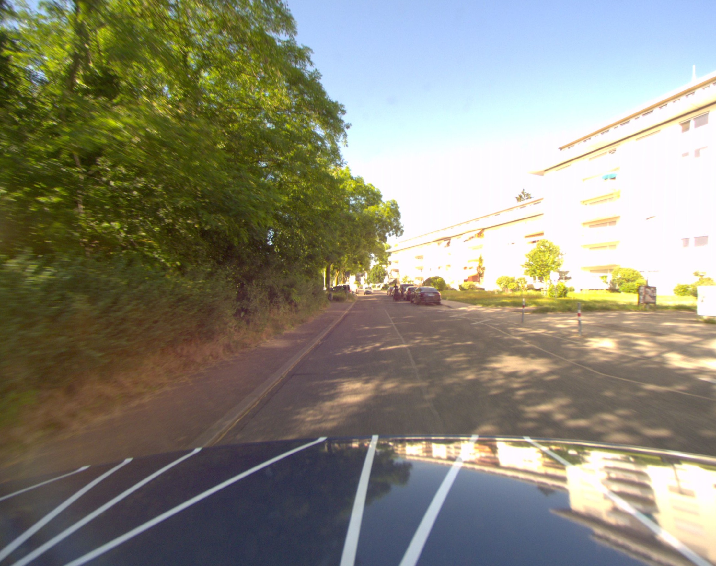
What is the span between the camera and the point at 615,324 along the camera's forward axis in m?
11.3

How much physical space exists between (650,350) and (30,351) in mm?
11689

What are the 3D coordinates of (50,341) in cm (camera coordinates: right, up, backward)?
(-335, -64, -344)

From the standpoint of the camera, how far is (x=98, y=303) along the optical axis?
4125mm

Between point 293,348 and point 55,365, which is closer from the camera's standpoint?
point 55,365

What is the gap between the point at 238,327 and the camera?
8320 mm

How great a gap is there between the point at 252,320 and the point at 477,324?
9840 millimetres

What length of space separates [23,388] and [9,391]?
192 mm

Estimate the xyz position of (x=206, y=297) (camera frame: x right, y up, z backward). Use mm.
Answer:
(-3245, -323, -6600)

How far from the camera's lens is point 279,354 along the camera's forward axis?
749 cm

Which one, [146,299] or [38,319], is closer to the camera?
[38,319]

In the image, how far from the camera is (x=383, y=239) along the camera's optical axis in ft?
102

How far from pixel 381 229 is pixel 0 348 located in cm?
2791

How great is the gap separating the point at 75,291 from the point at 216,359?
280 centimetres

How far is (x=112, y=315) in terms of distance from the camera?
418 cm

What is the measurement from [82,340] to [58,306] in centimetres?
57

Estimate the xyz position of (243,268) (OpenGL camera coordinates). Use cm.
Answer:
(-445, 58, -1192)

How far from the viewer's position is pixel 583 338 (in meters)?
8.95

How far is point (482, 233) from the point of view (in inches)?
2155

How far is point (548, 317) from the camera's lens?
14.2 metres

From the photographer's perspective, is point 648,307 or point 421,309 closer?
point 648,307

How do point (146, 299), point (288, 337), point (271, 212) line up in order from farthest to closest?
point (288, 337)
point (271, 212)
point (146, 299)

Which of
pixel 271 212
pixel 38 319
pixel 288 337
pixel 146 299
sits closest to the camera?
pixel 38 319
